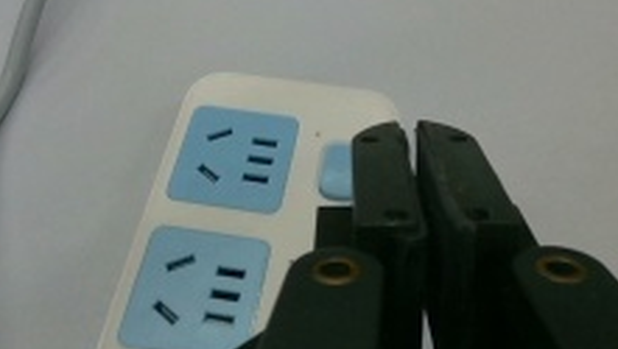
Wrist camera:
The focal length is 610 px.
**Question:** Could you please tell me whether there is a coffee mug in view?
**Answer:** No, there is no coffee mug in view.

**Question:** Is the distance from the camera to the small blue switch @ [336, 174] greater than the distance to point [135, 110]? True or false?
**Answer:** false

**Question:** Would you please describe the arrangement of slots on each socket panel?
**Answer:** Each panel has two slanted slots on one side and three parallel slots stacked on the other.

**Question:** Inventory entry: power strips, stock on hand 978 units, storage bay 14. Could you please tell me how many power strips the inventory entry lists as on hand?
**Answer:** 978 units

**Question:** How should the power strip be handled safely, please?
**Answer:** Hold it by its outer casing and keep metal tips and fingers away from the openings.

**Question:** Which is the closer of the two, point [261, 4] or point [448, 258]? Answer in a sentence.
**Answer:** That's point [448, 258].

